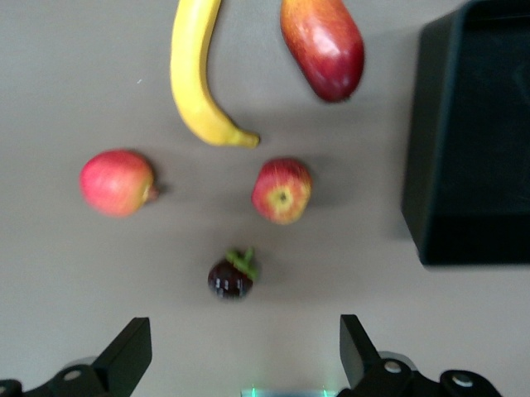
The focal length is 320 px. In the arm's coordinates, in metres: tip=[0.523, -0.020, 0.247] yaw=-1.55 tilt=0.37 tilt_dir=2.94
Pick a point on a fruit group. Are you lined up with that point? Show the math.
Fruit group: pixel (284, 182)
Where the gripper would land: (273, 178)
Error right in the image ≈ 0.012 m
Error up in the image ≈ -0.003 m
Image right, in the arm's axes = (cos(yaw), sin(yaw)) = (cos(-1.55), sin(-1.55)) = (0.021, -1.000)
Image up, in the arm's axes = (-sin(yaw), cos(yaw)) = (1.000, 0.021)
Move = error right × image right + error up × image up = 0.012 × (0.021, -1.000) + (-0.003) × (1.000, 0.021) = (-0.003, -0.012) m
Target = tip + move = (0.523, -0.020) + (-0.003, -0.012) = (0.520, -0.032) m
Length of the move = √((-0.003)² + (-0.012)²) = 0.012 m
Lined up (within 0.02 m)? 0.012 < 0.02, so yes
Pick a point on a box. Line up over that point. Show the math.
Box: pixel (466, 202)
Where the gripper would land: (273, 178)
Error right in the image ≈ 0.240 m
Error up in the image ≈ -0.050 m
Image right, in the arm's axes = (cos(yaw), sin(yaw)) = (cos(-1.55), sin(-1.55)) = (0.021, -1.000)
Image up, in the arm's axes = (-sin(yaw), cos(yaw)) = (1.000, 0.021)
Move = error right × image right + error up × image up = 0.240 × (0.021, -1.000) + (-0.050) × (1.000, 0.021) = (-0.045, -0.241) m
Target = tip + move = (0.523, -0.020) + (-0.045, -0.241) = (0.478, -0.261) m
Length of the move = √((-0.045)² + (-0.241)²) = 0.245 m
Lined up already (within 0.02 m)? 0.245 ≥ 0.02, so no
